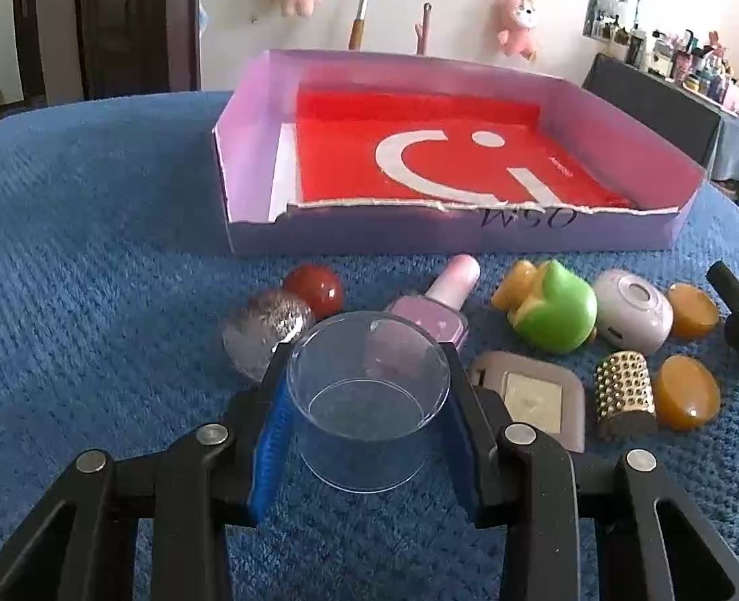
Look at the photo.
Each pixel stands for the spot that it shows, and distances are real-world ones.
1. Can you measure point column 196, row 483 to point column 303, row 93?
about 35.1 cm
2. Could you estimate how far point column 356, row 594 is from the camera?
about 10.1 cm
3. Find the distance between point column 407, row 9 and the camera.
about 109.6 cm
4. i need the depth for point column 303, row 93
about 33.7 cm
5. farther from camera: point column 566, row 244 than point column 378, row 91?
no
6. Which of point column 511, row 250 and point column 196, row 483 is at the front, depth-wise?
point column 196, row 483
